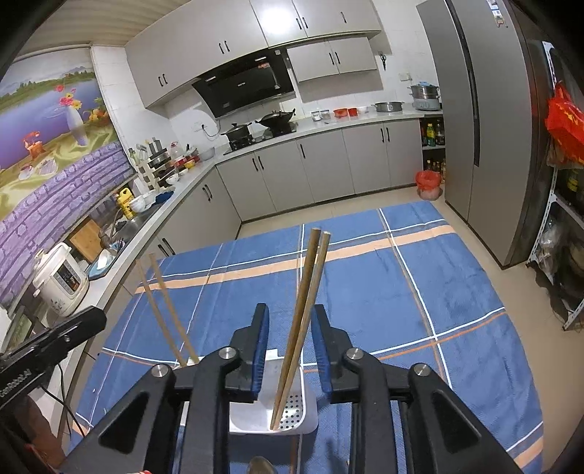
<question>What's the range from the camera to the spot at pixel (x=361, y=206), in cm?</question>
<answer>196.2 centimetres</answer>
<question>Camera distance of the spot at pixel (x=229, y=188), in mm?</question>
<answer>2082 millimetres</answer>
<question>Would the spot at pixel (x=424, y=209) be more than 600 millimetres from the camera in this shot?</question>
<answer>no</answer>
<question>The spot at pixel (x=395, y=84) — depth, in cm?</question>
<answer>172.7 centimetres</answer>
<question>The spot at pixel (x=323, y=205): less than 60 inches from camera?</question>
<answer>no</answer>
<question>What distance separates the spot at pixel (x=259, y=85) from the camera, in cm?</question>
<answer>173.5 centimetres</answer>
